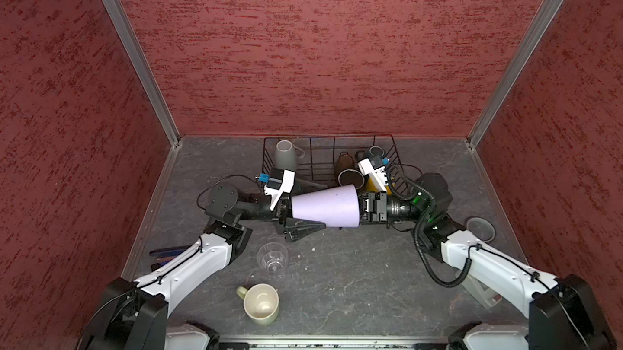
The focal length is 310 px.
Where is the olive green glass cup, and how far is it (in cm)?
(345, 160), 104.0 cm
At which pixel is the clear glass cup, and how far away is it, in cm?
(274, 254), 88.0 cm
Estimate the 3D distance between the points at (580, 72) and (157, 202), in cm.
129.4
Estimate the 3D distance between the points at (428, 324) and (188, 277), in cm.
63.3
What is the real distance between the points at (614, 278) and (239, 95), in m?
1.143
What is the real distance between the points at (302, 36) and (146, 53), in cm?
50.3
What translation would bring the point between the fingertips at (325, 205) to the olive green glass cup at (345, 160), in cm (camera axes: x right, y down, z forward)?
8.4, -10.2, 39.6
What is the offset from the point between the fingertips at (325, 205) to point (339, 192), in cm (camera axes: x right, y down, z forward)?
2.8, -2.8, -2.0
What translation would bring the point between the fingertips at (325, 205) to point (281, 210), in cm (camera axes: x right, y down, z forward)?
-8.8, 0.7, -2.1
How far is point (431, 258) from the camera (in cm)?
92.6
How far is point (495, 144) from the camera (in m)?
1.155
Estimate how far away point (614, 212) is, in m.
0.700
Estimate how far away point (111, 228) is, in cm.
87.7
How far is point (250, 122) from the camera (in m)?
1.215
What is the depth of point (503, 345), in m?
0.557
